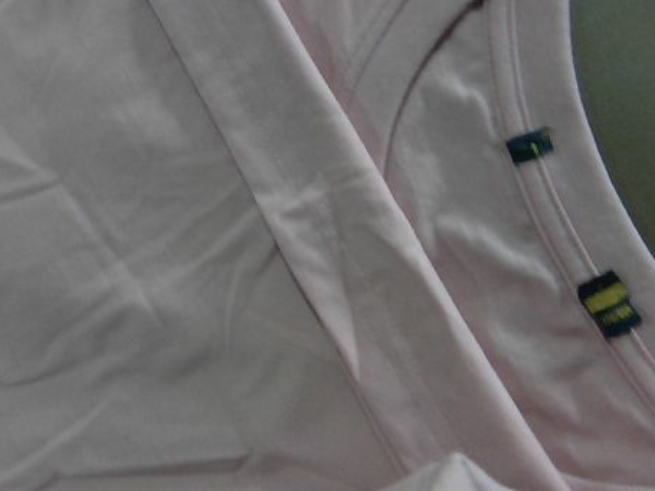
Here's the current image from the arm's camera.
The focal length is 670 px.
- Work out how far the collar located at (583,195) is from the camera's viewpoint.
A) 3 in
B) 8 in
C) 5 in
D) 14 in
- B
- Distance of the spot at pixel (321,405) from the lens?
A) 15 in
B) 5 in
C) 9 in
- C
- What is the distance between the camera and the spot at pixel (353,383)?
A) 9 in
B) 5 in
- A
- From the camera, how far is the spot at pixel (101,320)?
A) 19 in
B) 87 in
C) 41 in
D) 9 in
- D
